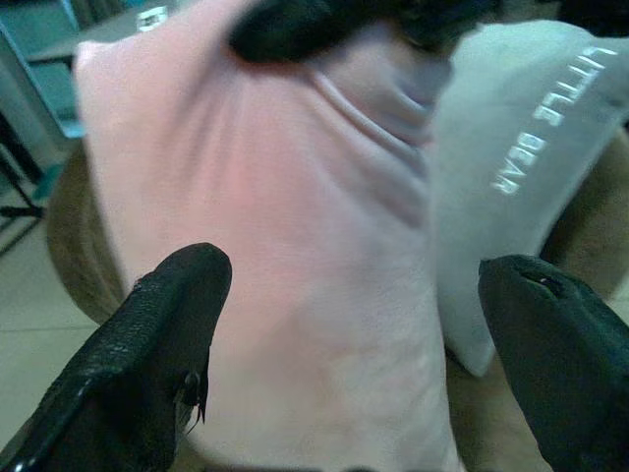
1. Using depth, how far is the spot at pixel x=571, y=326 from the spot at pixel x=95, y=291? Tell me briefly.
The distance separating the spot at pixel x=571, y=326 and the spot at pixel x=95, y=291 is roughly 0.655m.
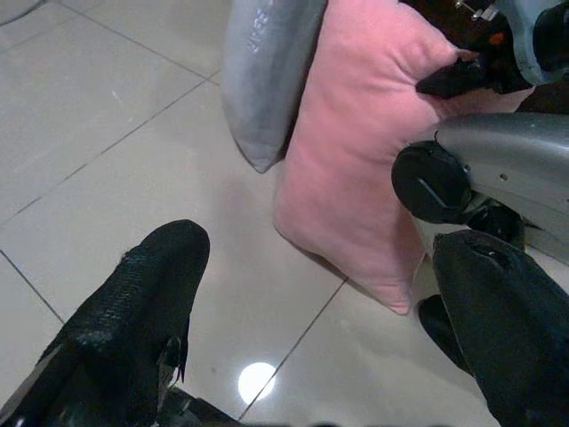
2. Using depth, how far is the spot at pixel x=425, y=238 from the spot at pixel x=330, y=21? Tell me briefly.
The distance separating the spot at pixel x=425, y=238 and the spot at pixel x=330, y=21 is roughly 0.291m.
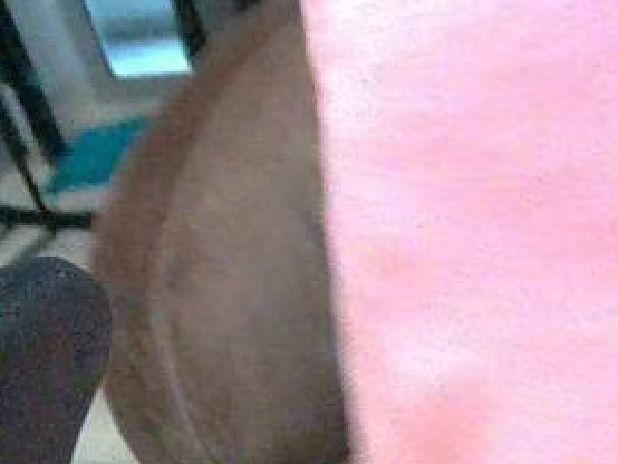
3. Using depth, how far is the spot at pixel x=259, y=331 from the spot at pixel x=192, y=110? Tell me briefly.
The distance separating the spot at pixel x=259, y=331 and the spot at pixel x=192, y=110 is roughly 0.178m.
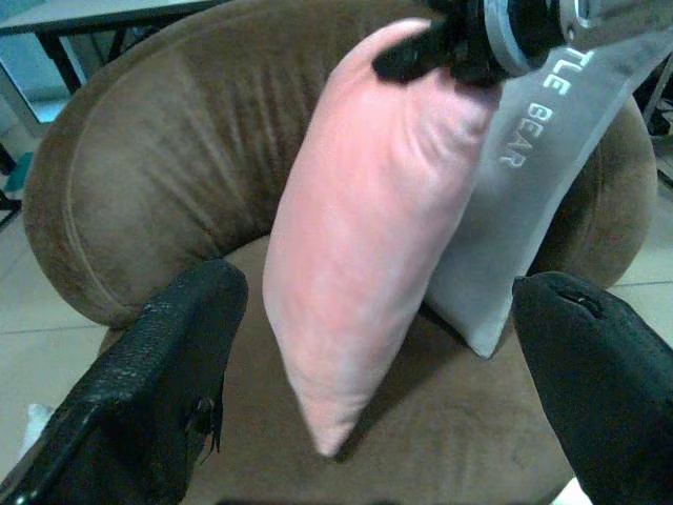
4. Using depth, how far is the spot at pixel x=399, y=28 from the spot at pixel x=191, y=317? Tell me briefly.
The distance separating the spot at pixel x=399, y=28 and the spot at pixel x=191, y=317 is roughly 0.381m.
